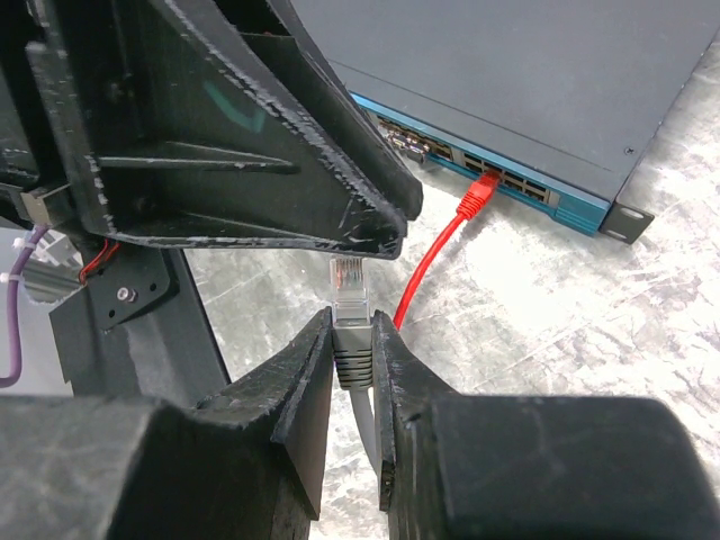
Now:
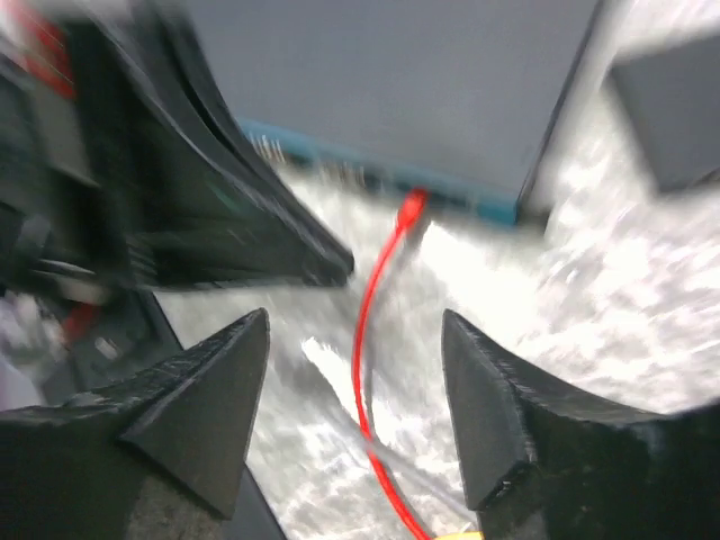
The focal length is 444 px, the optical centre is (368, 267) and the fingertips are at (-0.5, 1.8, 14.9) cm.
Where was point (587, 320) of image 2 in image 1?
[667, 354]
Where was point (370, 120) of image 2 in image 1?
[447, 88]
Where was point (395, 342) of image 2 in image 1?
[434, 342]
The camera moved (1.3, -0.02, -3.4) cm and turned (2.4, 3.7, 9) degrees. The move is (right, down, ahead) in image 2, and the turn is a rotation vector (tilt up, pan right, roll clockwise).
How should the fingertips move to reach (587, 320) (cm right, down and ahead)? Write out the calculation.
Same point in image 1: (667, 354)
Lens distortion: small
Corrected for the turn = (667, 354) rotated by (-2.4, -3.7, -9) degrees = (640, 325)
Disparity in x = 640 - 587 = 53 px
Pixels from centre = 640 - 368 = 272 px
Depth = (focal length × move right - pixels from centre × move ahead) / disparity = (444 × 1.3 - 272 × (-3.4)) / 53 = (577.2 - (-924.8)) / 53 = 1502 / 53 = 28.3 cm
Right of the camera = (x - centre x) × depth / focal length = (587 - 368) × 28.3 / 444 = 14.0 cm
Down from the camera = (y - centre y) × depth / focal length = (320 - 267) × 28.3 / 444 = 3.4 cm
Offset = (right, down, depth) - fingertips = (14.0, 3.4, 28.3) - (-0.5, 1.8, 14.9) = (14.5, 1.6, 13.4) cm
Is that point where the fingertips would close? no
